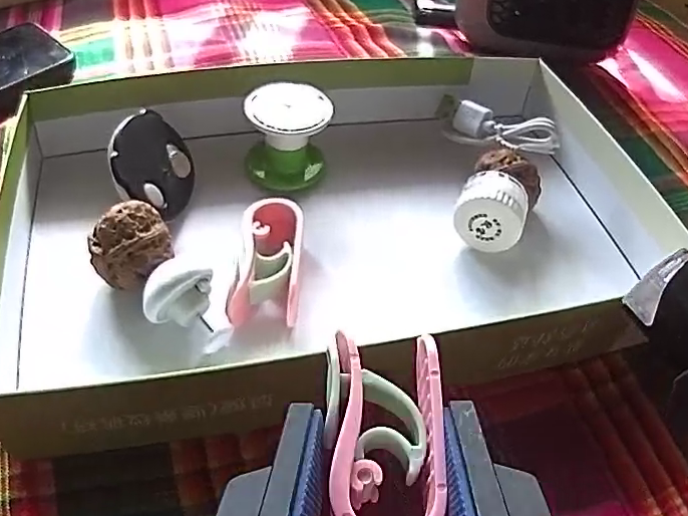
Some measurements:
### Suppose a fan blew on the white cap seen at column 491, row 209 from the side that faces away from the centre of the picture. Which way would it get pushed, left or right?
left

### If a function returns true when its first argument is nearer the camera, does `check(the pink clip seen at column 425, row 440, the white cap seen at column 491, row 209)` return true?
yes

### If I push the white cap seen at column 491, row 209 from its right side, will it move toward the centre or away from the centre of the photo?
toward the centre

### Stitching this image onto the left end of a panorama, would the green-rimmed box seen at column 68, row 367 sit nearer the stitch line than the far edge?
no

